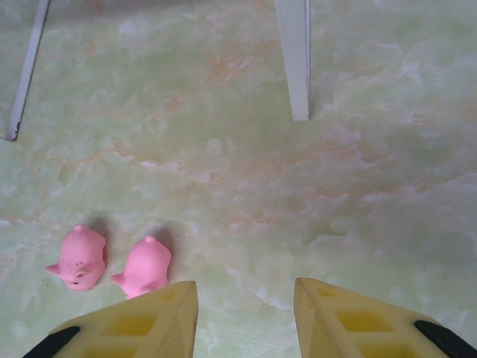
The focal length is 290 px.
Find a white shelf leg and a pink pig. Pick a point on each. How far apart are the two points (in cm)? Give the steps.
White shelf leg: pixel (292, 11), depth: about 11.7 cm
Pink pig: pixel (80, 268), depth: about 20.9 cm
Offset in the image plane: about 19.1 cm
Depth offset = 20.9 - 11.7 = 9.2 cm
Straight-line distance = sqrt(offset in the image plane^2 + depth offset^2) = sqrt(19.1^2 + 9.2^2) = 21.2 cm
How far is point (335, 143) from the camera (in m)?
0.214
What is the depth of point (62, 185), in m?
0.260
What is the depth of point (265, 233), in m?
0.210
